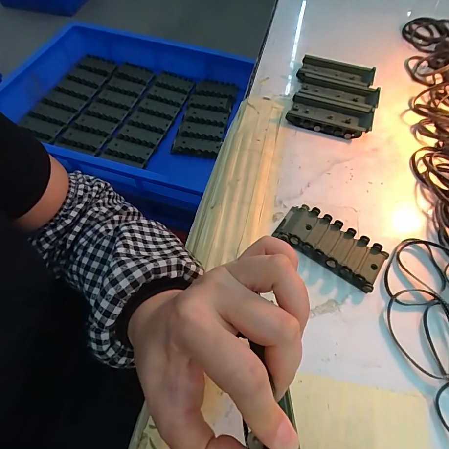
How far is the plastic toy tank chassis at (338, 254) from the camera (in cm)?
26.9
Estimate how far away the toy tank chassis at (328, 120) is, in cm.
35.9
